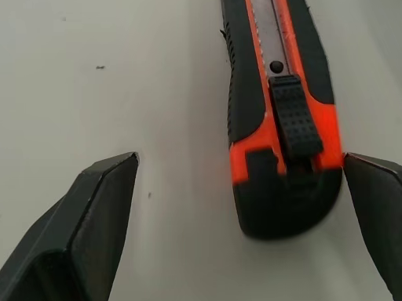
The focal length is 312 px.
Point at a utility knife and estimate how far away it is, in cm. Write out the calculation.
Location: (279, 107)
Edges: (228, 100), (331, 90)
Span in the image = sqrt((331 - 228)**2 + (100 - 90)**2) = 103 px
True span ~ 3.5 cm
Distance from the camera = focal length * true span / span in the image = 312 * 3.5 / 103 = 10.6 cm
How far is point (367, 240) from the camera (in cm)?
8.5
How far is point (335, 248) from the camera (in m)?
0.103
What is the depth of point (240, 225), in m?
0.102
